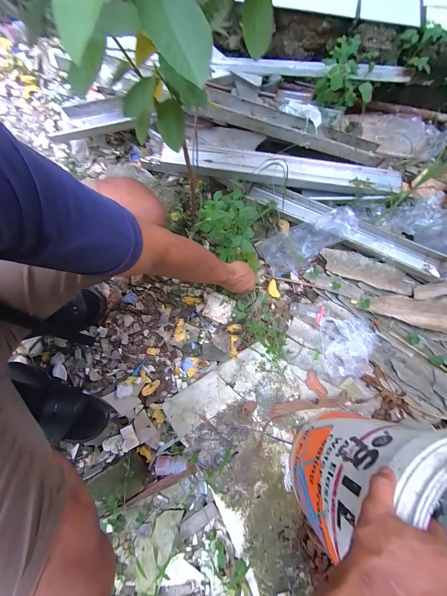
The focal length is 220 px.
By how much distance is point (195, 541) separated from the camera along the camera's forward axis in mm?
498

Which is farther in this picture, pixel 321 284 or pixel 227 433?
pixel 321 284

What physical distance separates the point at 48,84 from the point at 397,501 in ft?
4.344

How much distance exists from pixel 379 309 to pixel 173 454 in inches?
26.88

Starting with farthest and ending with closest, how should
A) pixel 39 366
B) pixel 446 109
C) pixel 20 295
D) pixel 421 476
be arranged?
pixel 446 109 > pixel 39 366 > pixel 20 295 > pixel 421 476

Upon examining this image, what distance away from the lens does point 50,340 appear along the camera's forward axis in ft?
1.981

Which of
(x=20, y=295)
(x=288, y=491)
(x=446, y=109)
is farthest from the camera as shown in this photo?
(x=446, y=109)

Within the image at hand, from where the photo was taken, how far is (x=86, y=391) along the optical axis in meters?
0.554

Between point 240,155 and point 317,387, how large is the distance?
2.202 feet

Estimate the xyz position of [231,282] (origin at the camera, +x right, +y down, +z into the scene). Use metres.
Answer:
(0.018, -0.037, 0.520)

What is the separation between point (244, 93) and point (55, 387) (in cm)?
100.6

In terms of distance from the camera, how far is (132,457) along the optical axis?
56.1 centimetres

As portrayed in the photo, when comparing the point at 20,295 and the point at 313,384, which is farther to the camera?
the point at 313,384

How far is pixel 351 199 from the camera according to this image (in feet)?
2.170

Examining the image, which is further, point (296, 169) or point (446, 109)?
point (446, 109)

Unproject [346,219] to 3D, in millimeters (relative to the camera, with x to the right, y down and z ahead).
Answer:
(349, -224, 621)

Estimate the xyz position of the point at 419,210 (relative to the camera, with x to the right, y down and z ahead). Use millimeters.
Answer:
(548, -245, 611)

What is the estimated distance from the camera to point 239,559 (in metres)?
0.474

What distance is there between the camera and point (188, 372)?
24.31 inches

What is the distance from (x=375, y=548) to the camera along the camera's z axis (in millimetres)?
206

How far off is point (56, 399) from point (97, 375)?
94mm

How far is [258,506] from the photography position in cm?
52.0

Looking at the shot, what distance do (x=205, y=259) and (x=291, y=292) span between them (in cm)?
37.7
